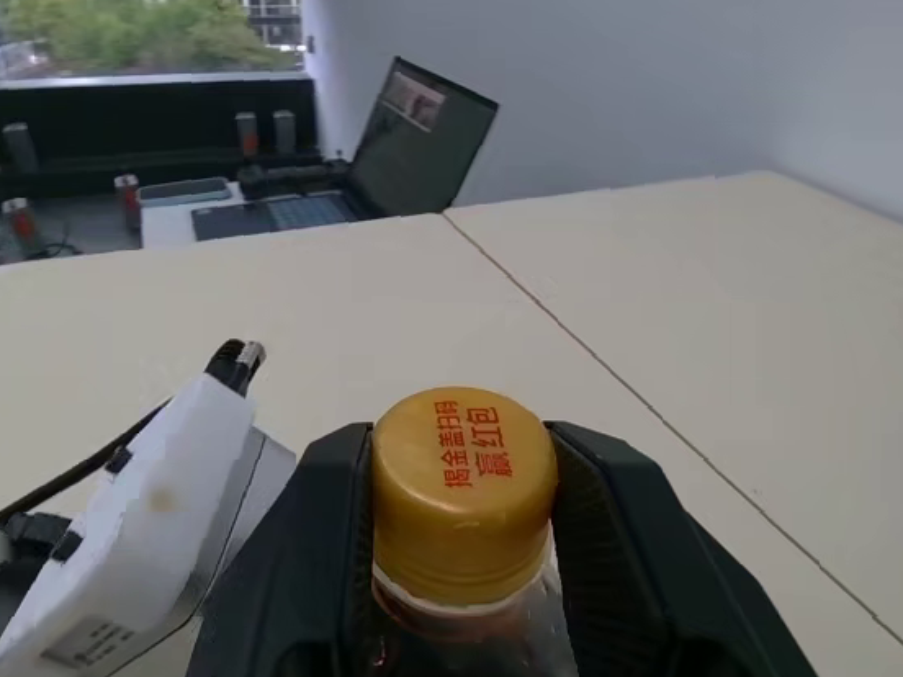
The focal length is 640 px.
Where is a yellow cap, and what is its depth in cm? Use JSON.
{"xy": [463, 463], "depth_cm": 8.6}
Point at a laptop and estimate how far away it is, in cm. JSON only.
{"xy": [427, 126], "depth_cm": 84.1}
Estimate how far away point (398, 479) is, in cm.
8.3
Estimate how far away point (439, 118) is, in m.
0.82
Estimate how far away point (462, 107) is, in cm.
78.9
